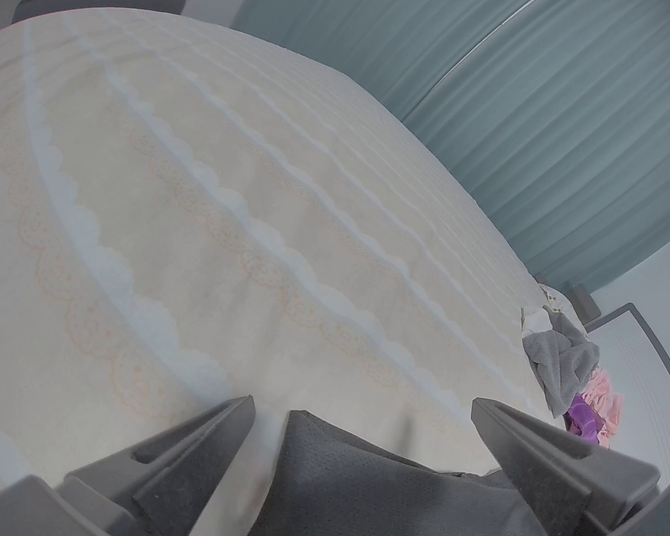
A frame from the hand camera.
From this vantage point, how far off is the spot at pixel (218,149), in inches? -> 6.2 in.
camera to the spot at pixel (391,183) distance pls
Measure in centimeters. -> 32.3 cm.
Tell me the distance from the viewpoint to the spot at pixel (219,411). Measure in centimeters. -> 7.0 cm.
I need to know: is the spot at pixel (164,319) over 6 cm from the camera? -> Yes.
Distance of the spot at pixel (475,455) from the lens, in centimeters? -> 12.1 cm.
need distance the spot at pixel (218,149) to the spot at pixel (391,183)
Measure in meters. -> 0.236 m.
